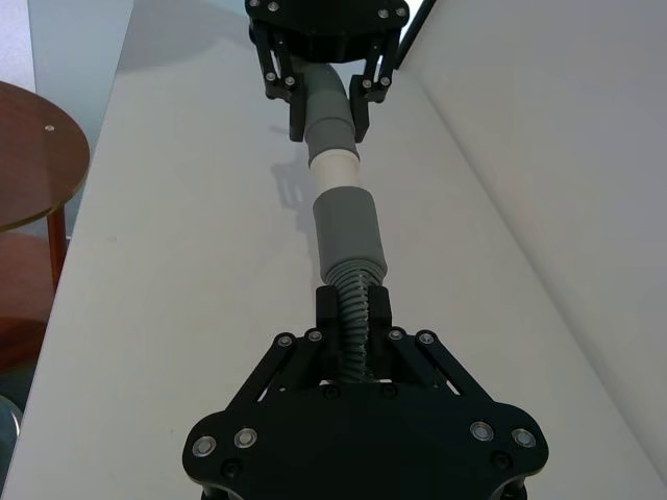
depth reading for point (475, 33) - 69 cm.
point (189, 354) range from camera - 29 cm.
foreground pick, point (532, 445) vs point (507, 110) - Point (532, 445).
